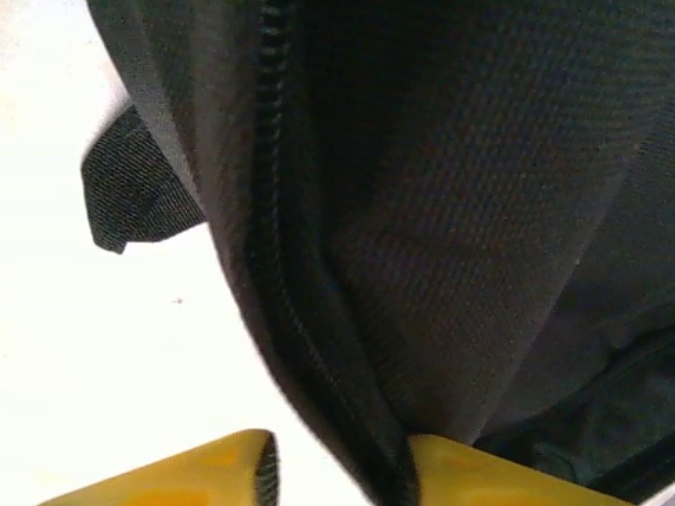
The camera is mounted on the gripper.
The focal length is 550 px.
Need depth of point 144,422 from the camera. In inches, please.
about 9.7 inches

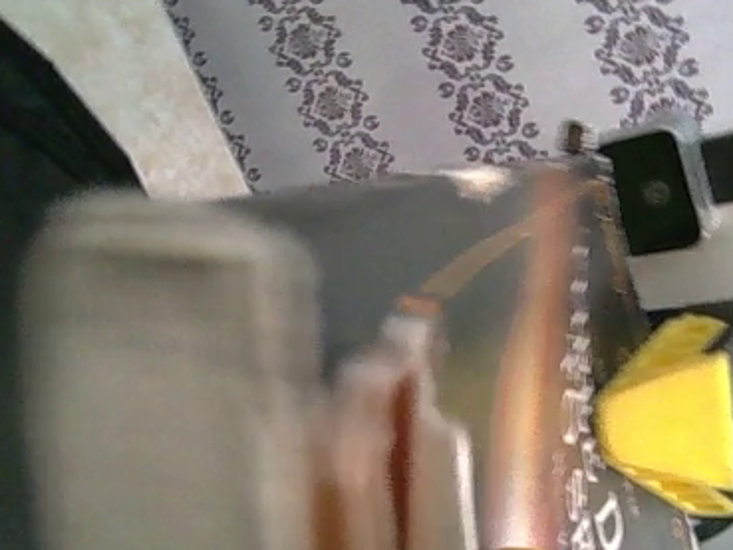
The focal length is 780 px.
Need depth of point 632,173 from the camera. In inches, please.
about 9.9 inches

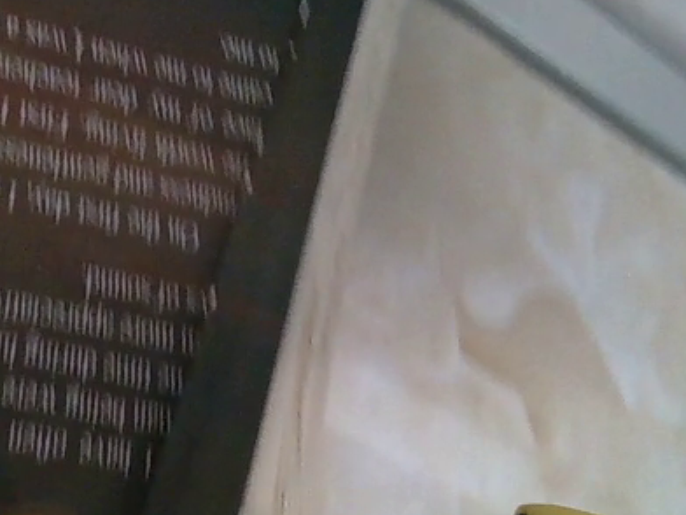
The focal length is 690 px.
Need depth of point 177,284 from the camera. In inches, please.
about 4.3 inches

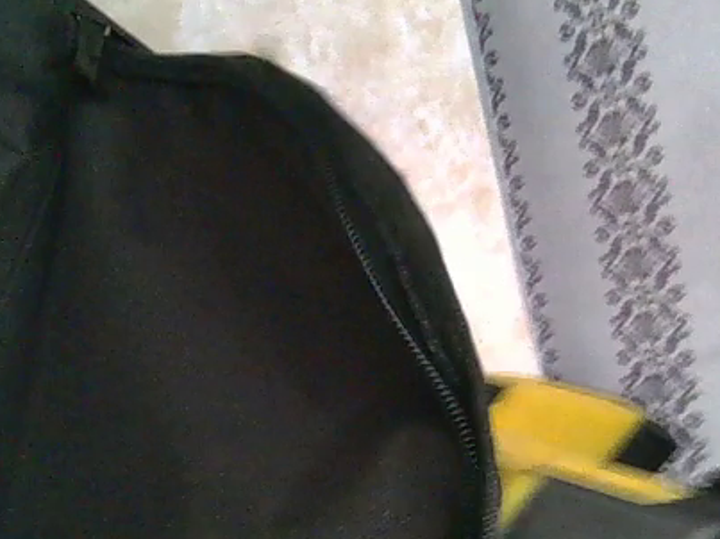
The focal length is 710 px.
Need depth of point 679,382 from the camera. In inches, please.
about 25.2 inches

